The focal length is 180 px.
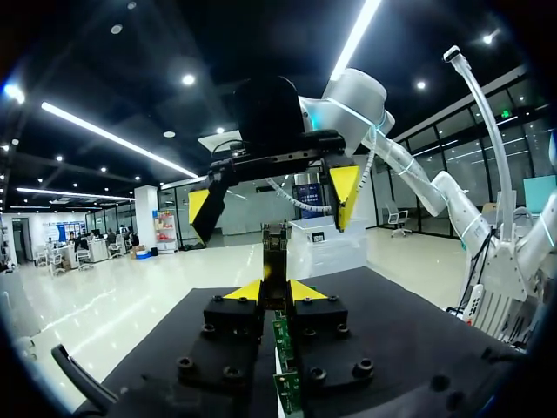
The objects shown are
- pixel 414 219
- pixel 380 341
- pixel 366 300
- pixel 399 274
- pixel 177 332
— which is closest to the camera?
pixel 380 341

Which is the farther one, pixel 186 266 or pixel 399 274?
pixel 186 266

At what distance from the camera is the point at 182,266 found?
11.683 feet

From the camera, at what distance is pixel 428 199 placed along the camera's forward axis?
21.03 inches

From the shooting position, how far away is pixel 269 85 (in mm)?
147

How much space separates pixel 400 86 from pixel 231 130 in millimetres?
3178

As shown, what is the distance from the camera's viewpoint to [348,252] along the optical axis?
2.339 meters

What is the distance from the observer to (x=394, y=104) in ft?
8.276

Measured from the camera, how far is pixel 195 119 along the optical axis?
2.663m

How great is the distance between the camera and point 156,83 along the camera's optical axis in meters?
1.490

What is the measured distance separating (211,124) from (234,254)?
313.0cm

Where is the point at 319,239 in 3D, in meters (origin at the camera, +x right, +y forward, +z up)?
(0.509, 2.315, -0.360)

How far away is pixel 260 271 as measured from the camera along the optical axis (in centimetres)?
307.6

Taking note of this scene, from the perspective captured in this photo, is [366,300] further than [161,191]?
No

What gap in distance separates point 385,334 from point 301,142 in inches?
14.51

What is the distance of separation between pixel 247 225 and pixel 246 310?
5.619 meters

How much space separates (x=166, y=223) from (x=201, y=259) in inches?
85.06

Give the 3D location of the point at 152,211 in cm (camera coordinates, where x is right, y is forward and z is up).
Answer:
(-425.6, 504.4, 2.8)

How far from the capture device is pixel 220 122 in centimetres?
296.7

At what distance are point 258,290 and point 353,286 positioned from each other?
1.714 ft

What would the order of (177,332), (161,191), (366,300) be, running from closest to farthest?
1. (177,332)
2. (366,300)
3. (161,191)

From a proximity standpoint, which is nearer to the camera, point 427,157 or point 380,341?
point 380,341

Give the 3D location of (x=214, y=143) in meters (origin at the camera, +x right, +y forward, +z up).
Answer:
(-1.389, 3.500, 1.449)
